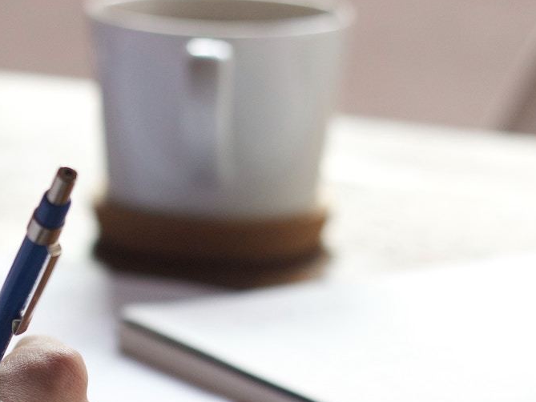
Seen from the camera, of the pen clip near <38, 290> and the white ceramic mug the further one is the white ceramic mug.
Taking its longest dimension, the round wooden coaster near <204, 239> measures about 81 mm.
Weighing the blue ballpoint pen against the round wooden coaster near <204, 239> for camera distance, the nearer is the blue ballpoint pen.
